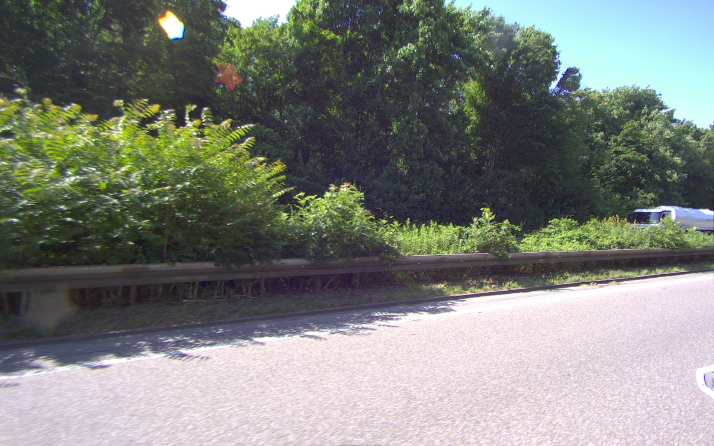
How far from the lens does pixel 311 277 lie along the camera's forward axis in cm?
705

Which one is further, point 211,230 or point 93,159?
point 93,159

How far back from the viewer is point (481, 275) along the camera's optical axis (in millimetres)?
9264

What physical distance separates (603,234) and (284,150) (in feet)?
61.7

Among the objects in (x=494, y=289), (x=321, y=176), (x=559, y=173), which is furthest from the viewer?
(x=559, y=173)

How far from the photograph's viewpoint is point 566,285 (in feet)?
31.0

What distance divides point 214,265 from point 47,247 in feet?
7.21

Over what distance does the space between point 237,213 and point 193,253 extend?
2.99ft

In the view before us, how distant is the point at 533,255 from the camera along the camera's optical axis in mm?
10242

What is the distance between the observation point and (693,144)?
198 ft

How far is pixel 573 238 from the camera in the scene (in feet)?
41.4

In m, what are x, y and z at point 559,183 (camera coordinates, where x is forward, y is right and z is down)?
(38.95, 21.24, -4.28)

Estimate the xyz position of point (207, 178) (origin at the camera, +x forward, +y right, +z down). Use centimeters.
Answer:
(633, -264, -77)

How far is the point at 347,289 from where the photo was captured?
7.06m

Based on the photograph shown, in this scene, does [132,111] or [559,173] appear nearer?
[132,111]

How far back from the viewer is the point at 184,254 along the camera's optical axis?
19.7 ft

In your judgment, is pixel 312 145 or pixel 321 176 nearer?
pixel 321 176

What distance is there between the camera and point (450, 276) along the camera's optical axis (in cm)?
892

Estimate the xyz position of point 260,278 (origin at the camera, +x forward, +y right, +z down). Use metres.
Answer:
(6.70, -1.81, 0.94)

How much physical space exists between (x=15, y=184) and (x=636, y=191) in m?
60.5

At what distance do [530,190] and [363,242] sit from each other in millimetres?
37687

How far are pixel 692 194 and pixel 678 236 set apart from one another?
58242mm

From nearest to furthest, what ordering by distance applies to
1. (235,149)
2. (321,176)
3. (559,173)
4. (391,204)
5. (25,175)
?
(25,175)
(235,149)
(321,176)
(391,204)
(559,173)
